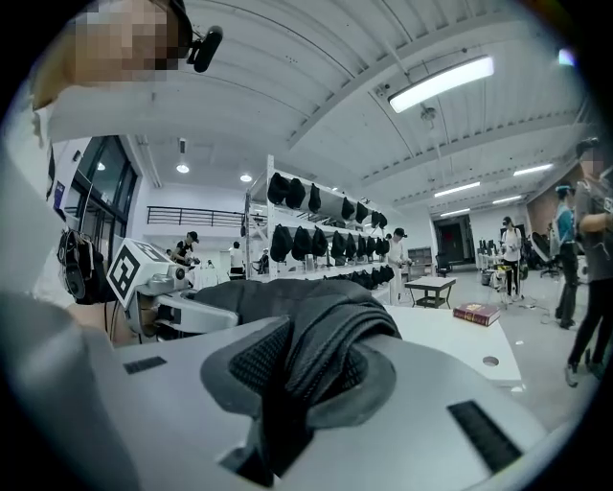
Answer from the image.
Estimate, in the real 3D scene, the distance from the point at <347, 230> to the point at <409, 230>. Report lengths in centimetres.
Answer: 450
What is the depth value of the point at <364, 177>, in centimetres?
Answer: 300
Of the point at <397, 224> and the point at <288, 182>, which has the smaller depth?
Answer: point at <288, 182>
Which is farther from the spot the photo was taken from, the point at <299, 207> or the point at <409, 230>?
Answer: point at <409, 230>
In this photo, does the point at <347, 230> lie less than 300cm from the point the shot was taken from? (Y/N)
Answer: Y.
